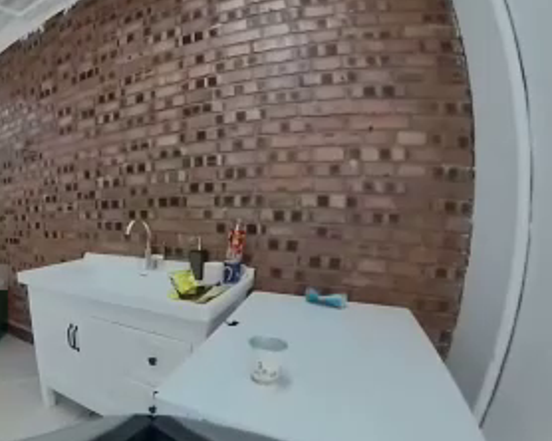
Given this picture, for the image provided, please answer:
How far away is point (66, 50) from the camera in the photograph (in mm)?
1483

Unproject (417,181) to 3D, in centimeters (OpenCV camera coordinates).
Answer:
(53.9, -14.9, 119.8)

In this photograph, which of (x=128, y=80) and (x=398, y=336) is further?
(x=128, y=80)

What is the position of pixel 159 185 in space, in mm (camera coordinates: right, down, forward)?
(-552, -182, 1404)

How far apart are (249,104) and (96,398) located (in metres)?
1.47

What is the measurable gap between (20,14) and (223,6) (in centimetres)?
154.1

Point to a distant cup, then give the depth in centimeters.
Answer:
(267, 362), 56.2 centimeters

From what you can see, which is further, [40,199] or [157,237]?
[40,199]

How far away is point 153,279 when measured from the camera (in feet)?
4.14

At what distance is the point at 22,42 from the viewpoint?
1.56m

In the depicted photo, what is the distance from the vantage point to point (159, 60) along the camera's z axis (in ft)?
4.50

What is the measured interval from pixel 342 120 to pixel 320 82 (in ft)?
0.58

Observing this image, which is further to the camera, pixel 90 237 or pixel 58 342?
pixel 90 237

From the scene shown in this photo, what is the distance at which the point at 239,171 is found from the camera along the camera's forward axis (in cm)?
132.6

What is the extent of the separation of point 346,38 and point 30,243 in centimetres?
221.0

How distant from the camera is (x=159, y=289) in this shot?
1.12 metres

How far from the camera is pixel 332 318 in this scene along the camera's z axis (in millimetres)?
1000

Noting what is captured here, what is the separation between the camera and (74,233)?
5.021 ft
